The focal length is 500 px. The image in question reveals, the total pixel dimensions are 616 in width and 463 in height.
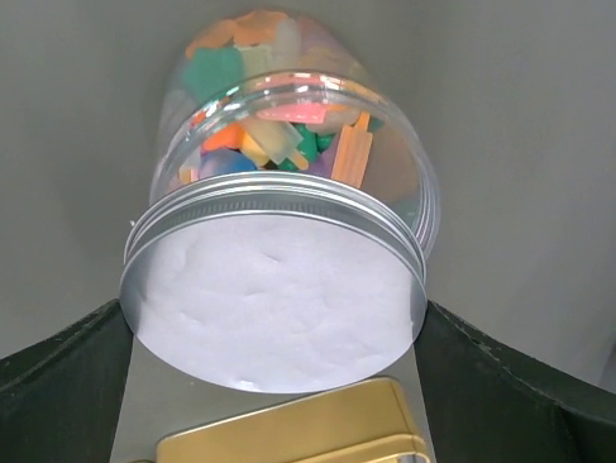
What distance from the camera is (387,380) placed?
0.339m

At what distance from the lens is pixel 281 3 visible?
0.643ft

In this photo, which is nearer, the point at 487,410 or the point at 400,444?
the point at 487,410

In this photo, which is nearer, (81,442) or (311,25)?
(81,442)

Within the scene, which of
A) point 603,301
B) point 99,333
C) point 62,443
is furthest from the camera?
point 603,301

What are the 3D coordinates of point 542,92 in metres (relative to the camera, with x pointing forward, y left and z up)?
(0.240, -0.111, 0.066)

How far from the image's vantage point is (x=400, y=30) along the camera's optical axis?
0.693ft

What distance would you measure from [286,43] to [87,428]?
0.135 m

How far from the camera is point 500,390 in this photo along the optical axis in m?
0.091

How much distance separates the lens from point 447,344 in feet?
0.393

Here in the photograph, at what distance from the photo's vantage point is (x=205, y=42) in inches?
7.01

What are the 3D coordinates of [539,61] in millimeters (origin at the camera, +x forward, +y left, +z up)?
(231, -105, 77)

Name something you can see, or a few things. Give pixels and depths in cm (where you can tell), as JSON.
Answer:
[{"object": "round silver lid", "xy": [276, 304], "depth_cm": 12.3}, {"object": "clear jar", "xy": [287, 127]}]

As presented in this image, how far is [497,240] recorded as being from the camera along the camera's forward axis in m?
0.288

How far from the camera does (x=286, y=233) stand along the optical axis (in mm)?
113

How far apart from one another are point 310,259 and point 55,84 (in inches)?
5.75

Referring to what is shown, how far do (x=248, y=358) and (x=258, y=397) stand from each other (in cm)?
21.3

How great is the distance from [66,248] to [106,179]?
1.79 inches
